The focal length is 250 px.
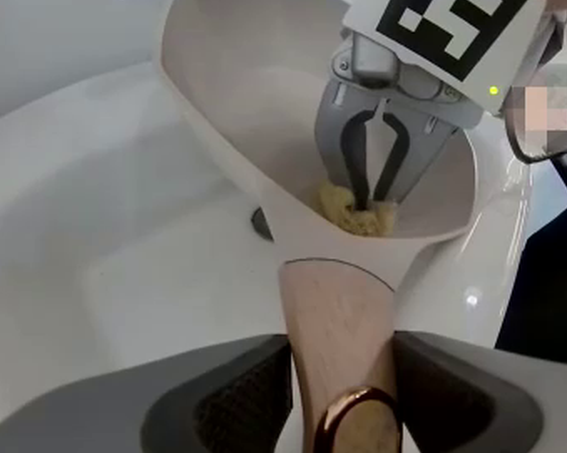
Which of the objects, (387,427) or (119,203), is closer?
(387,427)

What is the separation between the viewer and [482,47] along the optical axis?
76 millimetres

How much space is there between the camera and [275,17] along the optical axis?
23.5 cm

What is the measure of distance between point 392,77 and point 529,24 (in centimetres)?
7.3

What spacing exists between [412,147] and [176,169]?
18.6 cm

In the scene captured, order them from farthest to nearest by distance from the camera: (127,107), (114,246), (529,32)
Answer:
(127,107) → (114,246) → (529,32)

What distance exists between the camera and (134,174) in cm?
19.4

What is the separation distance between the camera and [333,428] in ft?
0.223

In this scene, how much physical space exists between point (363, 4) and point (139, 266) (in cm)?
19.8

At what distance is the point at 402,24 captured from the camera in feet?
0.288

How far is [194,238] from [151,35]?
0.273 m

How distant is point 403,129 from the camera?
0.154 metres

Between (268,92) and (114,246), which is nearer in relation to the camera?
(114,246)

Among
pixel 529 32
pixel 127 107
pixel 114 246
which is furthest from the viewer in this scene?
pixel 127 107

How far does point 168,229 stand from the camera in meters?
0.177

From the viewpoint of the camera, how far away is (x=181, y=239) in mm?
176

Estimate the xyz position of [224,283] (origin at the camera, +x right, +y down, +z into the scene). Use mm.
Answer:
(-39, 37, 166)

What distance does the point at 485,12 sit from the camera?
64mm

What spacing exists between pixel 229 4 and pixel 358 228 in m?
0.240

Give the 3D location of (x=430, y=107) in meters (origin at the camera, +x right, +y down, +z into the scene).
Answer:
(0.093, -0.078, 0.134)

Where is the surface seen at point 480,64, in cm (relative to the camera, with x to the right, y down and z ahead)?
(9.2, -7.9, 8.2)

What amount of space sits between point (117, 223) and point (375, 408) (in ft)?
0.622

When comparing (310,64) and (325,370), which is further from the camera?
(310,64)
